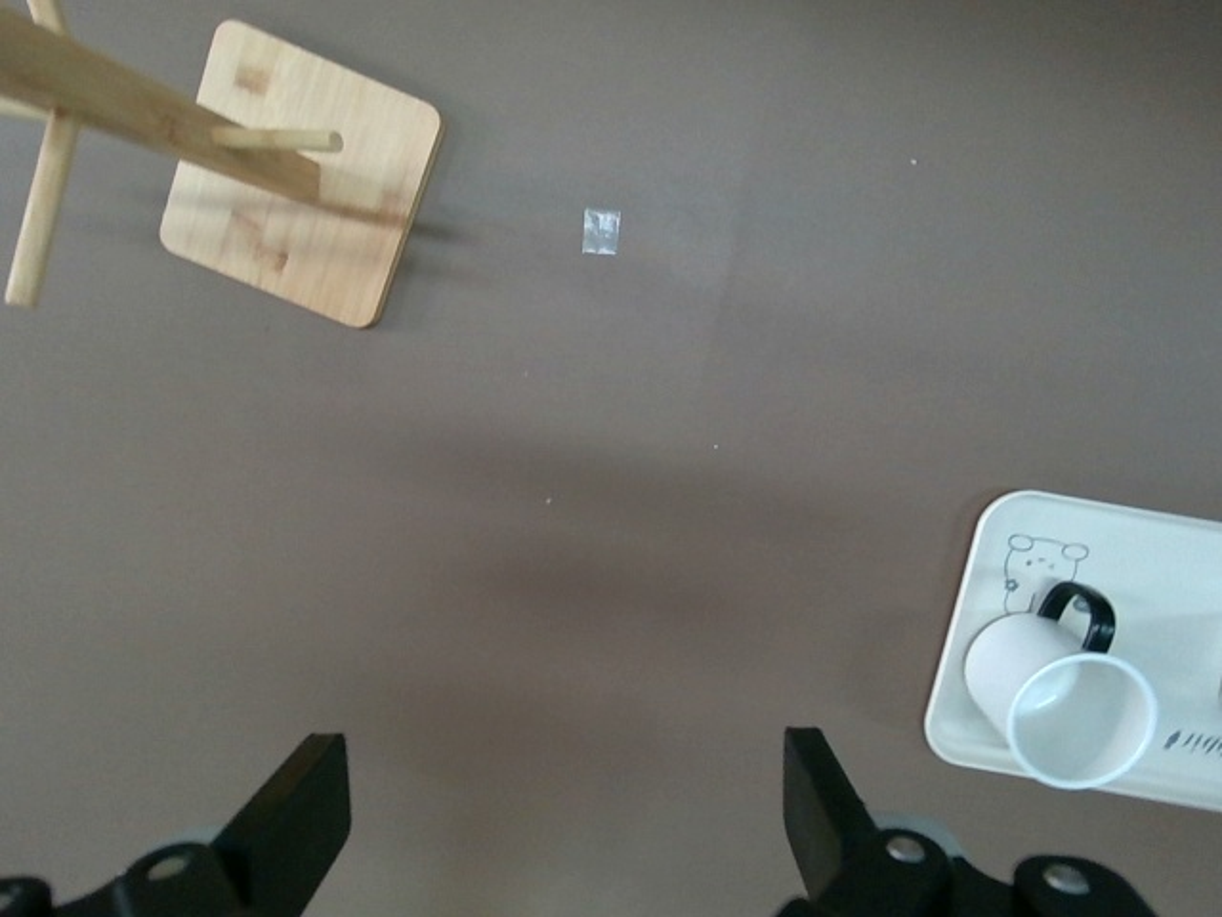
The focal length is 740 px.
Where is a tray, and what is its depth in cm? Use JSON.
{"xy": [1156, 562], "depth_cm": 53.8}
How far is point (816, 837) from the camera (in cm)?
12.5
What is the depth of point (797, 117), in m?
0.494
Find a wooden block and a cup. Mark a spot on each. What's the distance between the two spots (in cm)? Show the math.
Wooden block: at (329, 258), depth: about 51.4 cm
Cup: at (1075, 711), depth: about 53.8 cm
Difference across the image: about 62.8 cm
Depth difference = 53.8 - 51.4 = 2.4 cm
Total distance = sqrt(difference across the image^2 + depth difference^2) = sqrt(62.8^2 + 2.4^2) = 62.8 cm
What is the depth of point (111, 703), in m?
0.591
